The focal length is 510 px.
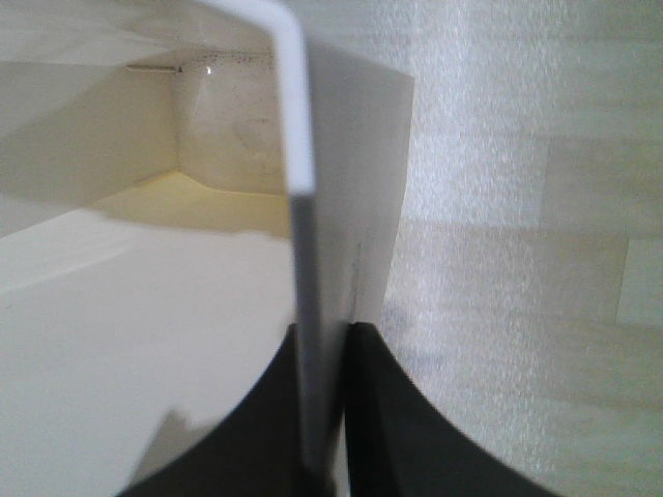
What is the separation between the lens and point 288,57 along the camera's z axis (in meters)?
0.07

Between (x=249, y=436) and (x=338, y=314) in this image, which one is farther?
(x=338, y=314)

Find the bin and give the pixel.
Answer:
(124, 311)

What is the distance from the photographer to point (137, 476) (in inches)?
9.17

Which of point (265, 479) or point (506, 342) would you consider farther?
point (506, 342)

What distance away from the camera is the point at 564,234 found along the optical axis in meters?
0.69

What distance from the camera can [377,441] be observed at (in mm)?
72

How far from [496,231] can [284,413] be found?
66.0 centimetres

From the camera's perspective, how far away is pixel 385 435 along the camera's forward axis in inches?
2.97

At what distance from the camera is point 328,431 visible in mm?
105

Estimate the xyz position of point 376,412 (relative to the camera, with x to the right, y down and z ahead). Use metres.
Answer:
(0.007, 0.029, 0.083)

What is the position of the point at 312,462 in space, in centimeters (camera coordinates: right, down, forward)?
(-0.2, 3.0, 6.6)

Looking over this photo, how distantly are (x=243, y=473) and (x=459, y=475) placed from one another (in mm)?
26

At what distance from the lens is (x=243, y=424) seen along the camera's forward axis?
7.7 centimetres

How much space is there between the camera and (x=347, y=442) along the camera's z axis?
0.09 meters

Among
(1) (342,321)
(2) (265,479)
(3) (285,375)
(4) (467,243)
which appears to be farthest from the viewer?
(4) (467,243)
